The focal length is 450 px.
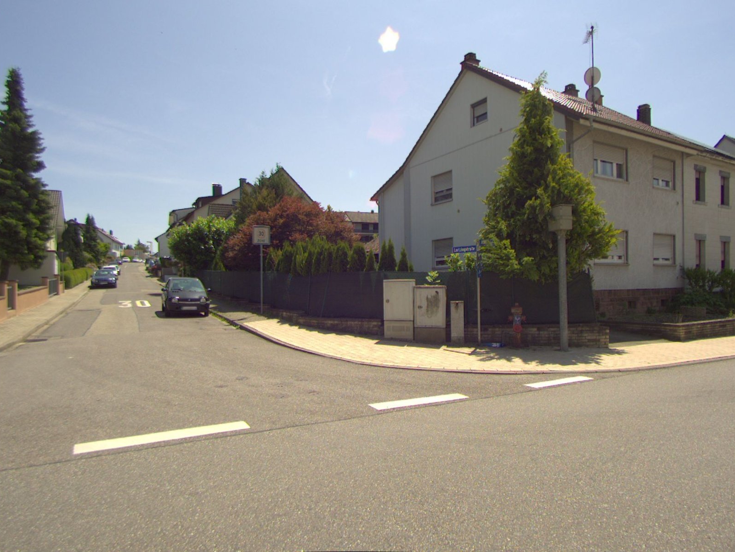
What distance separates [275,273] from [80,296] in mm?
15846

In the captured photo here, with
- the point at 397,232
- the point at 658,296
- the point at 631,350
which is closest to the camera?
the point at 631,350

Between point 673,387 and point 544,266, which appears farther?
point 544,266

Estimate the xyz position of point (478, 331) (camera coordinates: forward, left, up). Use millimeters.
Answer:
(11175, -2729, -1314)

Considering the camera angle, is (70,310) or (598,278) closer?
(598,278)

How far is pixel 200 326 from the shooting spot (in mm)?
13512

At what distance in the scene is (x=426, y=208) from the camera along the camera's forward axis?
22.1 m

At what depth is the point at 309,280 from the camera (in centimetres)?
1396

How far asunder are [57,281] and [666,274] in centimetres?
3271

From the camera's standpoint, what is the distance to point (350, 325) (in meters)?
12.1

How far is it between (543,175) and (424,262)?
10.9 meters

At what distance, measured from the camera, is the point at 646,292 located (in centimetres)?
1869

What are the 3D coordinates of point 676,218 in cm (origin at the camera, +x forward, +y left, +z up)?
(2013, -1353, 242)

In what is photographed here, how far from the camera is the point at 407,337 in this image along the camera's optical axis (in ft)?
36.5

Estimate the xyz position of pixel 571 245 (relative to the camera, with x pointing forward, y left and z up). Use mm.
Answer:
(12065, -5370, 766)

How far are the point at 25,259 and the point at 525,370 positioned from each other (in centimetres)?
2944

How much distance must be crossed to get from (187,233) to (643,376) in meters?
28.5

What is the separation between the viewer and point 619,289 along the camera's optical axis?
17.7 meters

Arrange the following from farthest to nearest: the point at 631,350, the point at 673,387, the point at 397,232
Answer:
the point at 397,232, the point at 631,350, the point at 673,387

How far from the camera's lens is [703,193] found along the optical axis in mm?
21391

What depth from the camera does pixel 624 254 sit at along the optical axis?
17.9 m

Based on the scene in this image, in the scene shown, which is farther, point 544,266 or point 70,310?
point 70,310

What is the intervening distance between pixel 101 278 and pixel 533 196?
34382 millimetres
